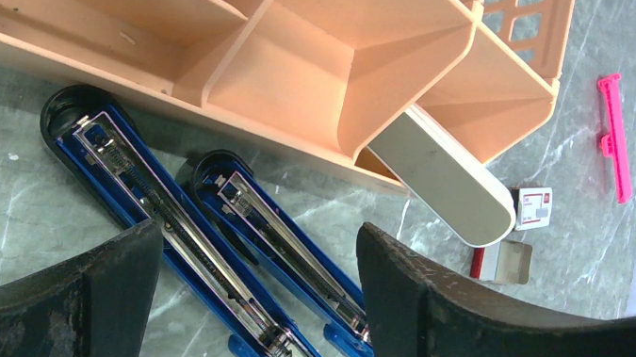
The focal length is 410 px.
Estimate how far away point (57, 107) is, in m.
0.147
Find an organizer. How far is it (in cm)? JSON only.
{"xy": [282, 47], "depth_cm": 18.0}
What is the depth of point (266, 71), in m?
0.176
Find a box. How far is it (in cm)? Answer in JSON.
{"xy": [531, 198], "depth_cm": 37.1}
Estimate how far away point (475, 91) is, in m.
0.218
